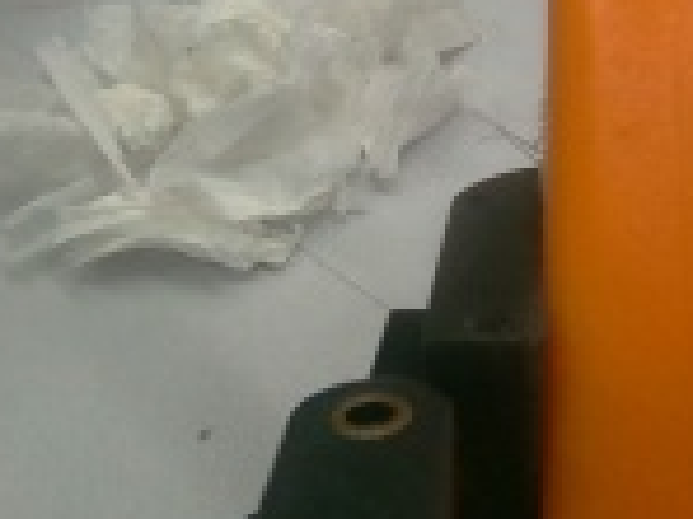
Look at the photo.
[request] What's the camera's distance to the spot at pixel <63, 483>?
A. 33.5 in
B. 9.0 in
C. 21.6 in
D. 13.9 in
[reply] B
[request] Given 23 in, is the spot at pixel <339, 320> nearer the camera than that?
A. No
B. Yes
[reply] B
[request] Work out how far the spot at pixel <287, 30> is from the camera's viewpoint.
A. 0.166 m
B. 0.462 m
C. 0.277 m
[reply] C
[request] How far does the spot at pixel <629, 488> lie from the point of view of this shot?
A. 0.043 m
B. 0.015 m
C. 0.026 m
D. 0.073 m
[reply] D
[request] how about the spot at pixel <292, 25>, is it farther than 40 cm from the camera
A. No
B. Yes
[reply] A
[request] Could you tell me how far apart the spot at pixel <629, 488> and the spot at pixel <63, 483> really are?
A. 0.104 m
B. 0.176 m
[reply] B
